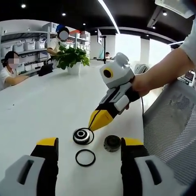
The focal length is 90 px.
- distance camera the point at (55, 109)
Report lengths in mm.
- The distance between the lens and the point at (55, 109) is 309 mm.
- Measured from the camera, is the wheel @ (111, 143) farther than the point at (40, 77)? Answer yes or no.
- no
- I'd like to know the distance between the wheel @ (111, 143) and the point at (66, 168). Report lengths in mm.
- The 3D distance between the wheel @ (111, 143) and the point at (66, 168) comes to 120 mm.
- In this image, which is closer: the point at (163, 117) or the point at (66, 168)?
- Looking at the point at (163, 117) and the point at (66, 168), the camera sits closer to the point at (66, 168).
- What's the range from the camera to the point at (93, 43)? Report lengths in mm.
- From where the picture was taken, the point at (93, 43) is about 4778 mm away.
